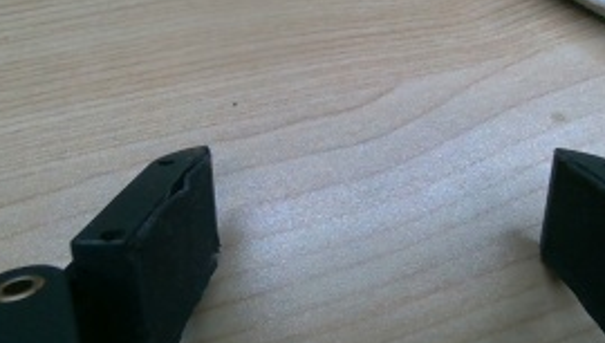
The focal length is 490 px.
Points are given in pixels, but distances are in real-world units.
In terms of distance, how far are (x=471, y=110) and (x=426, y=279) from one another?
45mm

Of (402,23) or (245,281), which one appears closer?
(245,281)

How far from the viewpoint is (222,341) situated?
9.8cm

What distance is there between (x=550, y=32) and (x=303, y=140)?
2.99 inches

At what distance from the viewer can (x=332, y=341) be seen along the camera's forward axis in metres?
0.097

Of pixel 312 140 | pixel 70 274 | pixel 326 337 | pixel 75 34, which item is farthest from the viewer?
pixel 75 34

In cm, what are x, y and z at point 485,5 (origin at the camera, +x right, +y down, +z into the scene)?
(5.3, -4.8, 13.5)

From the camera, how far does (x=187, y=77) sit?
129 millimetres

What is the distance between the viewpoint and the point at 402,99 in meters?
0.122

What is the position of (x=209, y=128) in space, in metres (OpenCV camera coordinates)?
(-0.023, -0.011, 0.121)

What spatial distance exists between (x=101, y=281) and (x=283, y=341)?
4.3cm

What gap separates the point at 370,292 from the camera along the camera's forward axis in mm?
101

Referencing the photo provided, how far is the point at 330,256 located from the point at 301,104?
4.0 cm

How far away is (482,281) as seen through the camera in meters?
0.100

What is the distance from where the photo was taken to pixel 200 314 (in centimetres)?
10.1

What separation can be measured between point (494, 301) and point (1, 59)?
5.47 inches

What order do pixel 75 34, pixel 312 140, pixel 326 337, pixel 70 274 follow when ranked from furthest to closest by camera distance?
pixel 75 34, pixel 312 140, pixel 326 337, pixel 70 274

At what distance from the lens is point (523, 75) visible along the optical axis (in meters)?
0.123

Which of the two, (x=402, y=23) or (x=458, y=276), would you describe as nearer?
(x=458, y=276)

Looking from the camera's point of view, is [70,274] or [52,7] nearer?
[70,274]

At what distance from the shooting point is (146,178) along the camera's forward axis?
81 millimetres

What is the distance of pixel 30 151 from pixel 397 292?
0.093 m

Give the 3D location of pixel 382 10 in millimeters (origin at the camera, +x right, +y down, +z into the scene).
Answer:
(23, -46, 136)
